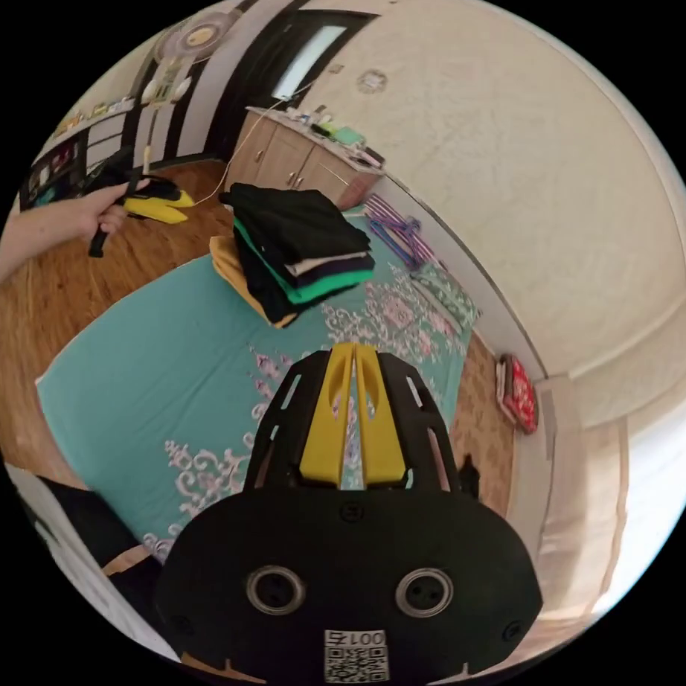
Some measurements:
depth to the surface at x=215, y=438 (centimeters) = 48.4
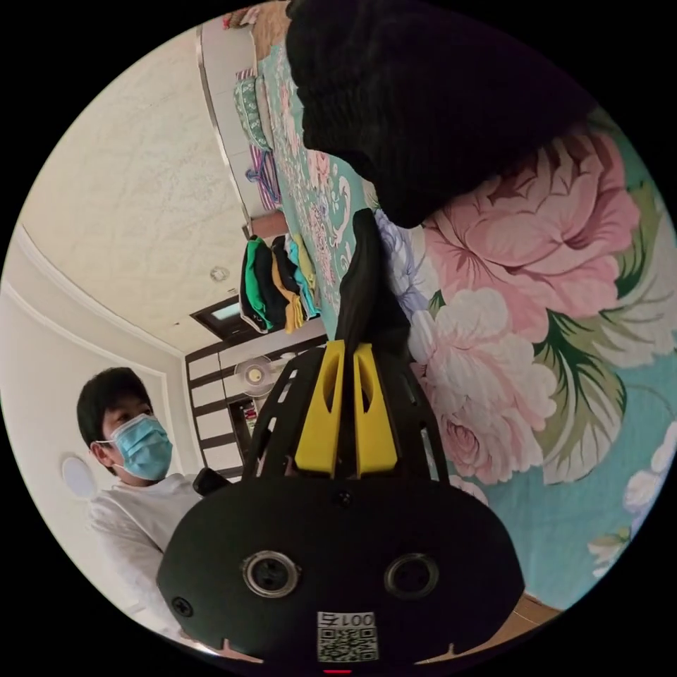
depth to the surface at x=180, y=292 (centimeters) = 217.9
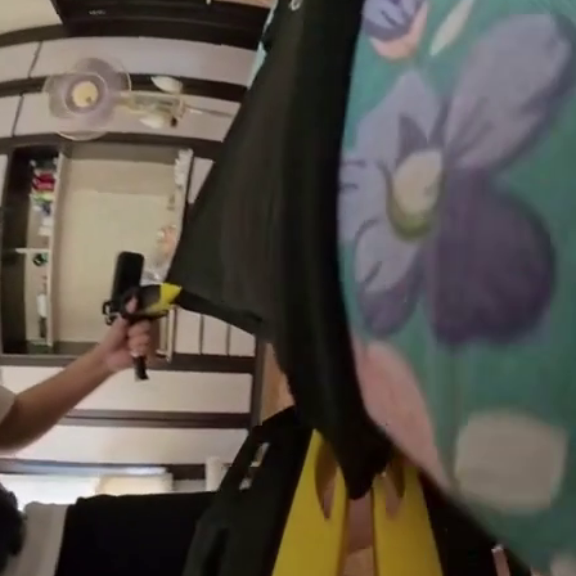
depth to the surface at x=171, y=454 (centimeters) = 313.2
